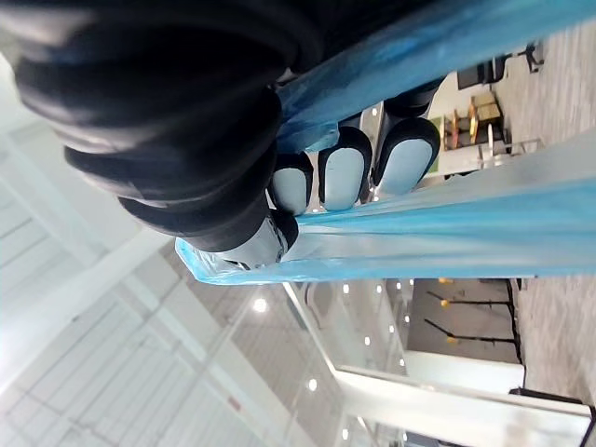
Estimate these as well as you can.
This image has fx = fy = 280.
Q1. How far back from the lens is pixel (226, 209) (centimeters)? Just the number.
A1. 7.8

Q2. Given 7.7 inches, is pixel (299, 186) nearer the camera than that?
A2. yes

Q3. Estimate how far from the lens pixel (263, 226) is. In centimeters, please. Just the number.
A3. 9.0

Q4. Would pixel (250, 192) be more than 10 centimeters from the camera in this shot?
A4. no

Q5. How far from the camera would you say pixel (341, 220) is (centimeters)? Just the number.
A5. 13.1

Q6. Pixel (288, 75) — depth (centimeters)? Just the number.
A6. 9.7

